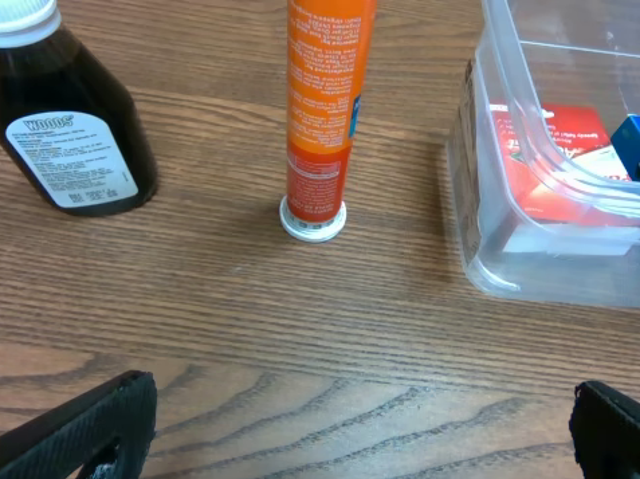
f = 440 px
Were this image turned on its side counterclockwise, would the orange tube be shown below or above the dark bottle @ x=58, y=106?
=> above
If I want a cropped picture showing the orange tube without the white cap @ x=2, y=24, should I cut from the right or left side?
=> left
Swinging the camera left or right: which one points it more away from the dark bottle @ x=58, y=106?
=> right
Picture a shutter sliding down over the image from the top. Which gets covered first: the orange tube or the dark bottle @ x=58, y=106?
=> the orange tube
